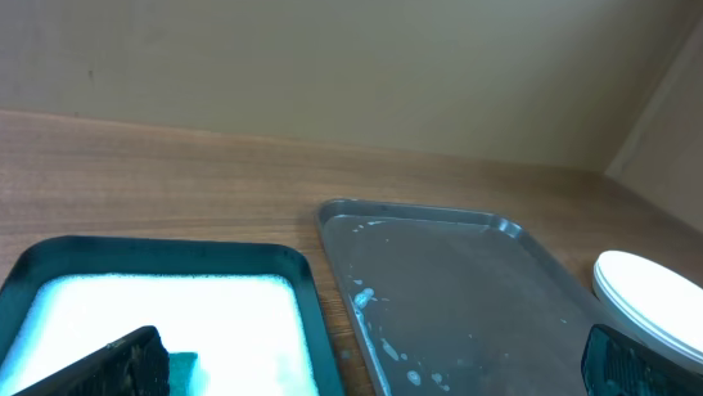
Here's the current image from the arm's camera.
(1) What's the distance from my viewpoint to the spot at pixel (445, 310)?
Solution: 38.8 cm.
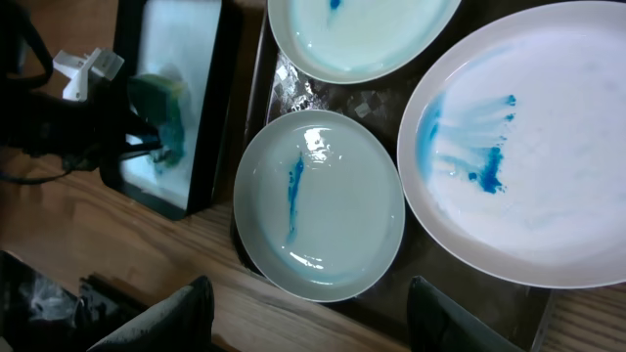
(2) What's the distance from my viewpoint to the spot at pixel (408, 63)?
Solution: 27.9 cm.
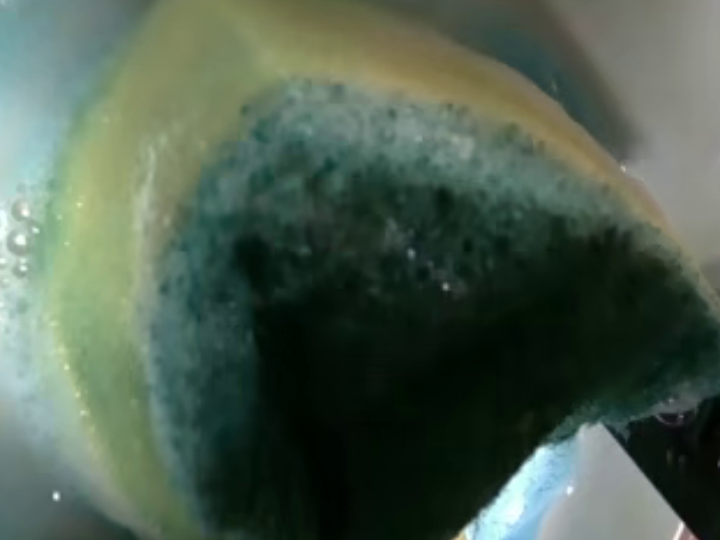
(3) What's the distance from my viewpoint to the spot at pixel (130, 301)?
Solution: 8.5 cm.
